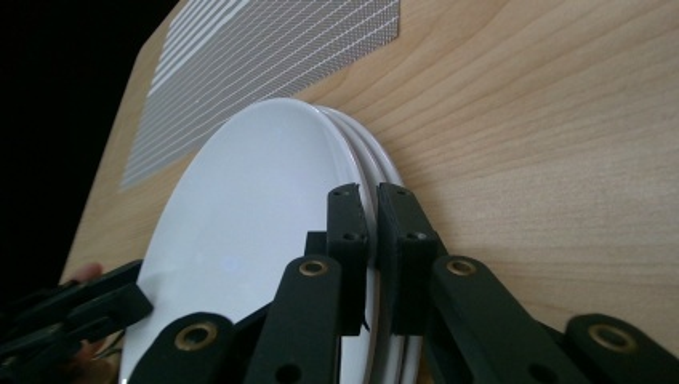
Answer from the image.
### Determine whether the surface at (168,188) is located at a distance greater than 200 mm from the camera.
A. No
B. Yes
B

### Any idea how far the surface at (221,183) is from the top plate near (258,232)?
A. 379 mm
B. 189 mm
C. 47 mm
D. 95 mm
C

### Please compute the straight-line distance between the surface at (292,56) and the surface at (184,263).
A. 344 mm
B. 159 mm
B

